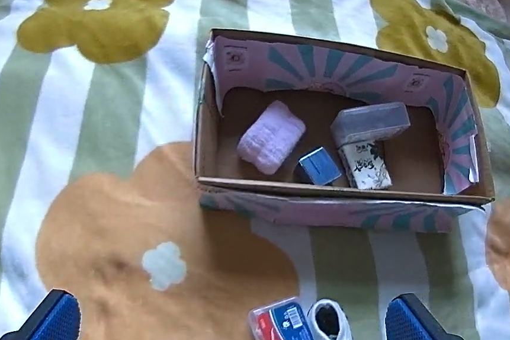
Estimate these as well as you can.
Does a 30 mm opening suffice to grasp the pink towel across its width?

Nope

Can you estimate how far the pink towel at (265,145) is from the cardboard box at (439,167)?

About 243 mm

